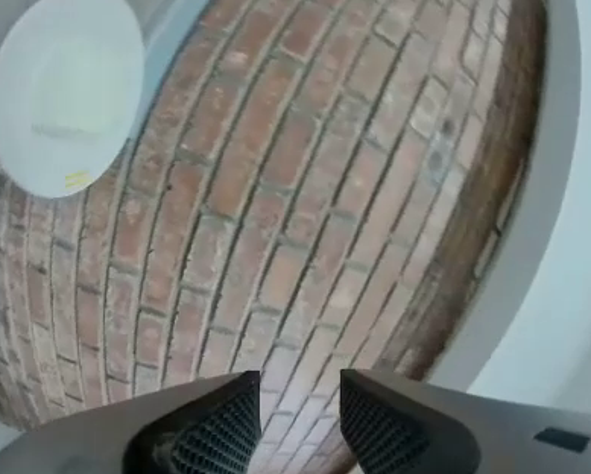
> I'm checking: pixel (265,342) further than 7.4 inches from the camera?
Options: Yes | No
Yes
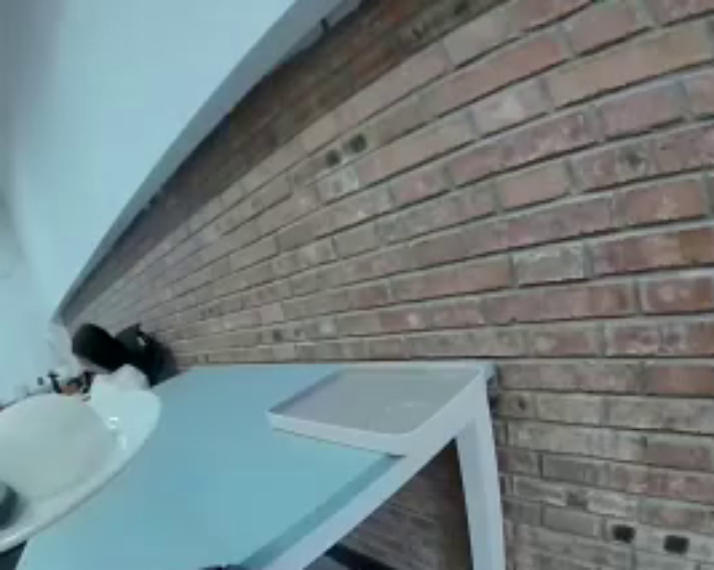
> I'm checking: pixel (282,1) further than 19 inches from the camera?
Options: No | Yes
Yes
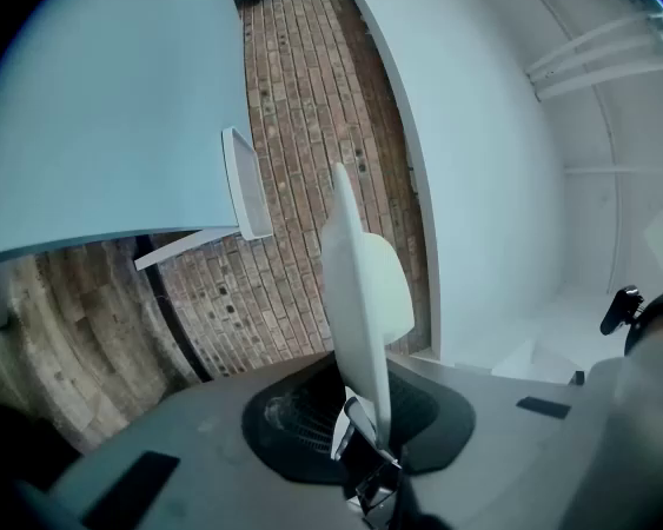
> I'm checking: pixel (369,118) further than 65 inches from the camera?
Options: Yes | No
No
